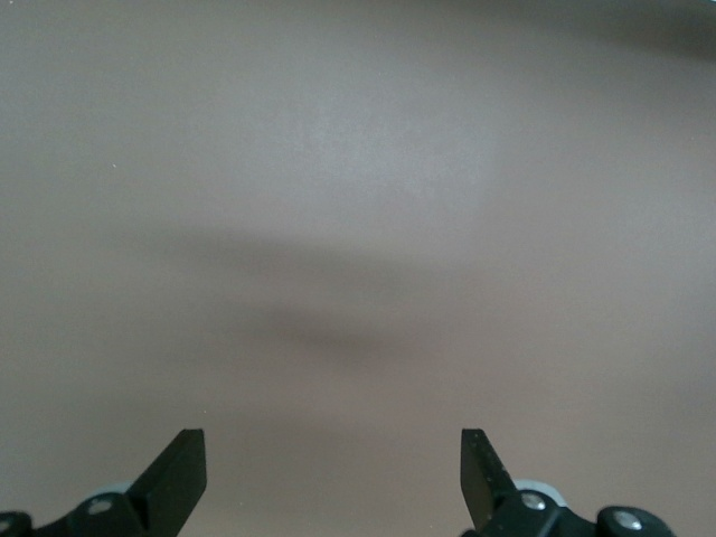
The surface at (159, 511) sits 11.8 cm from the camera.
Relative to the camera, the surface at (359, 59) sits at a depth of 43.9 cm.
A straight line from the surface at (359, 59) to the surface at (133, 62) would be 22.6 cm long.
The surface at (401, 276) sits 48.2 cm from the camera.
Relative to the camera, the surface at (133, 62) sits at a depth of 42.9 cm.
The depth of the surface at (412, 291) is 48.6 cm.
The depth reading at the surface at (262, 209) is 46.2 cm.
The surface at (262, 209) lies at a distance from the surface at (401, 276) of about 16.7 cm.
